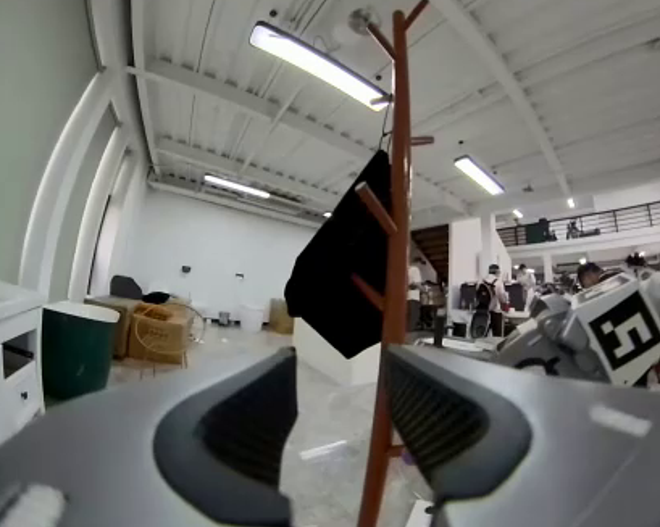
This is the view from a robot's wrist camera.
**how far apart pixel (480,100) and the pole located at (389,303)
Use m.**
2.43

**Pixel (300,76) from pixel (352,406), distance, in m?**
3.03

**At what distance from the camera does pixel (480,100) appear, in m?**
1.70

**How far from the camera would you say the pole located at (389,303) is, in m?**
0.34

